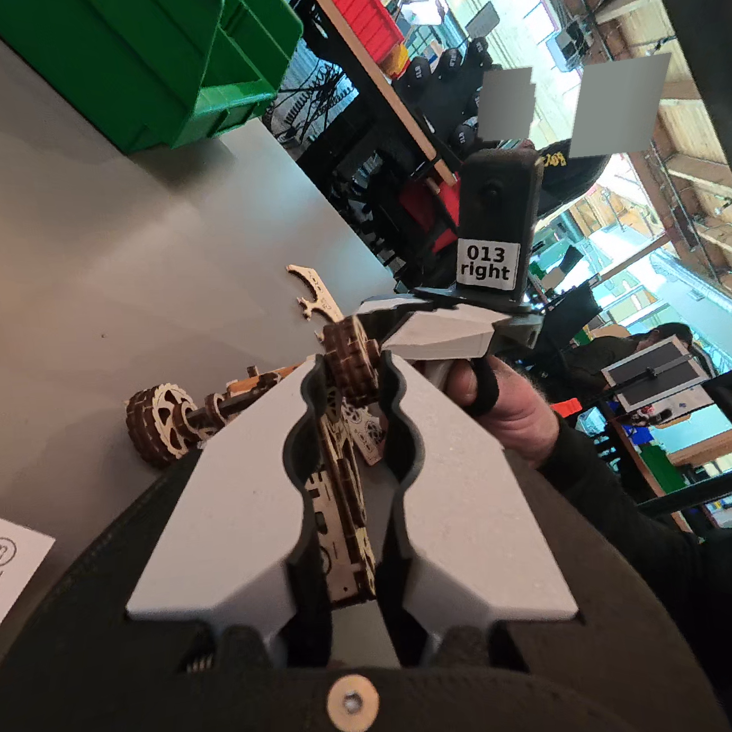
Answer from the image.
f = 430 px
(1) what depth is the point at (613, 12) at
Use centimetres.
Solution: Depth: 518.4 centimetres.
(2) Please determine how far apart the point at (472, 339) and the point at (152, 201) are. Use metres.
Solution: It comes to 0.205 metres.
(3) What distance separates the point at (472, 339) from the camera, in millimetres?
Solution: Approximately 185 millimetres.
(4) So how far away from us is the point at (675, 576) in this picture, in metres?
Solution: The depth is 0.335 metres.
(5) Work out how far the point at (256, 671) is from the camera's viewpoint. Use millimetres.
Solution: About 48 millimetres.
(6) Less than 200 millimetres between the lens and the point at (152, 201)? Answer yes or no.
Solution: no
